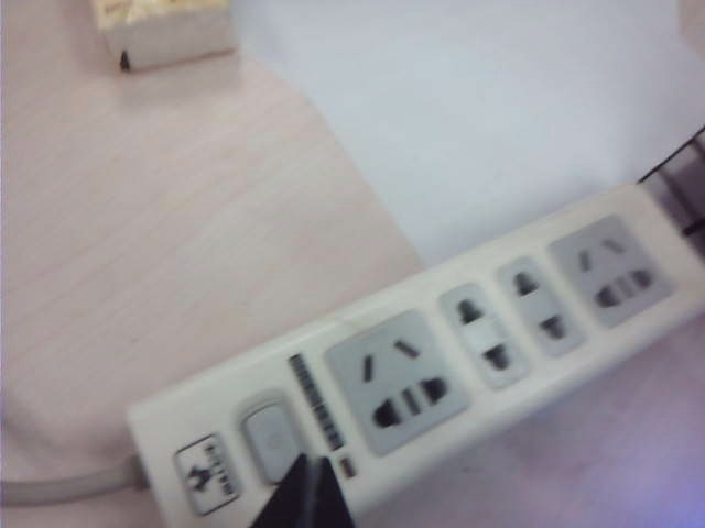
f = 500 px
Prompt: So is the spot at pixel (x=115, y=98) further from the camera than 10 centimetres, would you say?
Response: yep

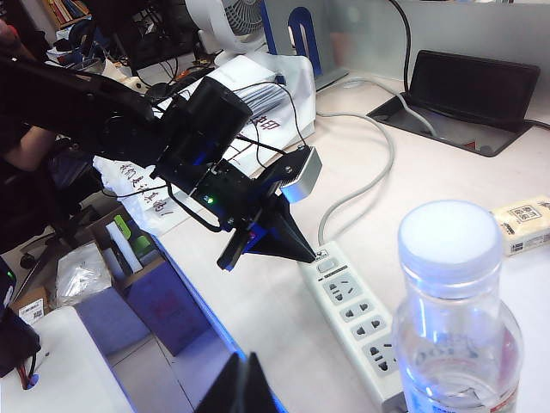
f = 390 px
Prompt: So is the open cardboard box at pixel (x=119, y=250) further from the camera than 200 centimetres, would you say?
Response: nope

